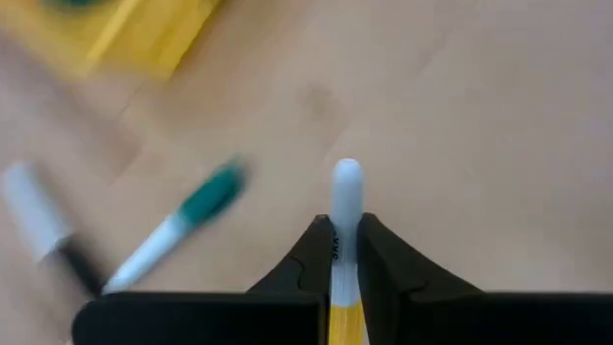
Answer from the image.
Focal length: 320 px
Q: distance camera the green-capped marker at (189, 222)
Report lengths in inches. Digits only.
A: 6
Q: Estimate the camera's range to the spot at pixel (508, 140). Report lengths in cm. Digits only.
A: 15
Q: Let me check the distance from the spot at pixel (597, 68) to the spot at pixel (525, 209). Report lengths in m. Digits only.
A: 0.08
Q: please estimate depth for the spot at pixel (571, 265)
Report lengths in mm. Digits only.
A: 151
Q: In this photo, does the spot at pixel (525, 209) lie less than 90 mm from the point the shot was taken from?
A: no
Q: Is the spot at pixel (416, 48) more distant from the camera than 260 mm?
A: no
